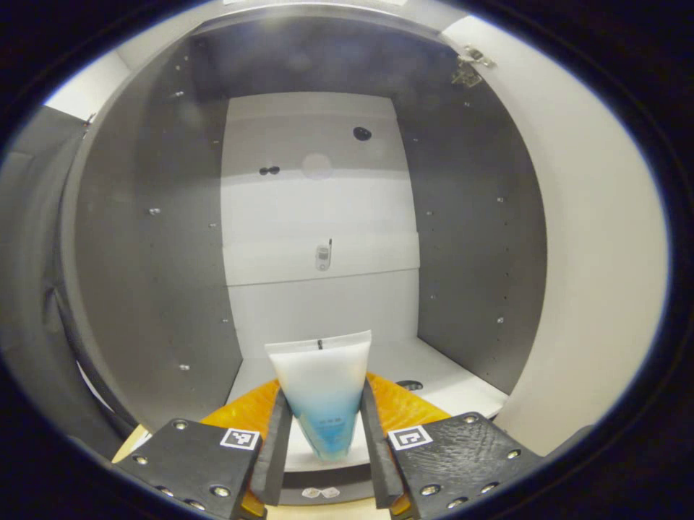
Point to a tube, then give the depth in cm. Write "unknown" for anything that's not in the picture. -> (321, 393), 10.0 cm
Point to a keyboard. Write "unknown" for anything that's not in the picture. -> unknown
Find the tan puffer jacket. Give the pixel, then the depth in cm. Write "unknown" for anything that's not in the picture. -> unknown
Give me the depth of the point at (330, 313). Give it in cm. Use a full sentence. -> From the viewpoint of this photo, the point at (330, 313) is 42.3 cm away.
How far is the point at (369, 233) to the point at (391, 144)? Give it in cm. Use a full sentence. -> The vector from the point at (369, 233) to the point at (391, 144) has a length of 24.0 cm.
Locate the open cabinet with one point. Write "unknown" for anything that's not in the picture. -> (150, 289)
